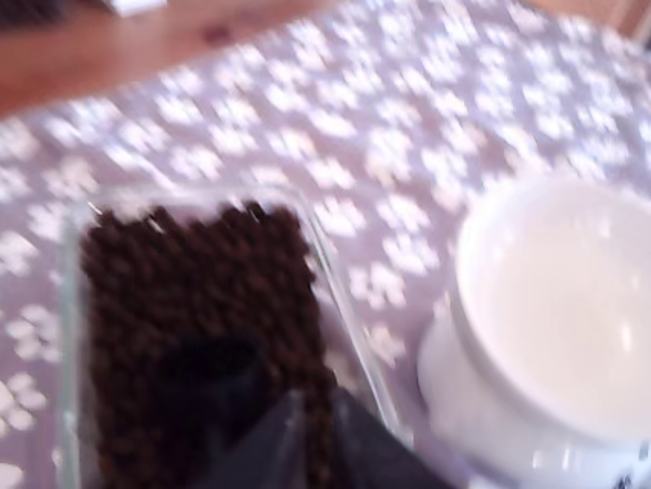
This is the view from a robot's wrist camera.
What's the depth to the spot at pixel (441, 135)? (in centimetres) Approximately 52.2 centimetres.
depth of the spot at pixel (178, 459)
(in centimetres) The spot at pixel (178, 459) sits about 25.8 centimetres away.
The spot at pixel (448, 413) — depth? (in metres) 0.323 metres, roughly.
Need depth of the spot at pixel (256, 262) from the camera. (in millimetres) I'd estimate 323 millimetres.
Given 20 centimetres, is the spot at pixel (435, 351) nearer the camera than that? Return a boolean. False
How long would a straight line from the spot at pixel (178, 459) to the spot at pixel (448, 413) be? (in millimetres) I'd say 130 millimetres.
